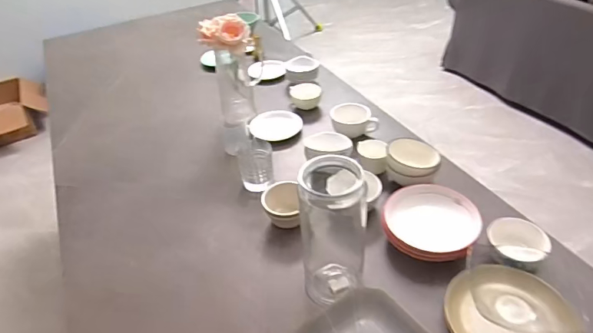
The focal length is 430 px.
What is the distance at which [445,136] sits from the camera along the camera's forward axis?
2.509 meters

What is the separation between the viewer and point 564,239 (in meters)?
2.006

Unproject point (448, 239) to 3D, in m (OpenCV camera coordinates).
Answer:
(0.281, 0.134, 0.786)

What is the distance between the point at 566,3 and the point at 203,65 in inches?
73.91

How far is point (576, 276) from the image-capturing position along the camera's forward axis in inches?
26.97

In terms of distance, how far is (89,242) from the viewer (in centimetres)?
89.0

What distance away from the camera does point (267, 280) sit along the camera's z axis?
79.3 centimetres

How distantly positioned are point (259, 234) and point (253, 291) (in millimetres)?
139

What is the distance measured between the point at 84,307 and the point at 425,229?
634 mm

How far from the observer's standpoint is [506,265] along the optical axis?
751mm

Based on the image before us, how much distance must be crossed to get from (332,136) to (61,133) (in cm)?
79.5

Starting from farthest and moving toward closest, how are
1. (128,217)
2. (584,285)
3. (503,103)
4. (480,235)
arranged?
(503,103) → (128,217) → (480,235) → (584,285)

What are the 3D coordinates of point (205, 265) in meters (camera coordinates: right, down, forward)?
(-0.179, 0.194, 0.840)

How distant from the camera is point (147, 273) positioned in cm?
82.8

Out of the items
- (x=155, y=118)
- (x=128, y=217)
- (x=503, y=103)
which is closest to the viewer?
(x=128, y=217)

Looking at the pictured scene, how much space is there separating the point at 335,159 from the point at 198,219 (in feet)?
1.375

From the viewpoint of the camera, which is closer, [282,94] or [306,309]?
[306,309]

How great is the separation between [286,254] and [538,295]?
0.437 metres

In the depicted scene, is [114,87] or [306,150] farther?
[114,87]

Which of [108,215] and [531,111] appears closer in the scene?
[108,215]

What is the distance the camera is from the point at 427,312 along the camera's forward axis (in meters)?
0.729

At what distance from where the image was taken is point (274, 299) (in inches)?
29.84

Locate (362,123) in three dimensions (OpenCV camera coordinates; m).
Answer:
(0.169, -0.112, 1.102)
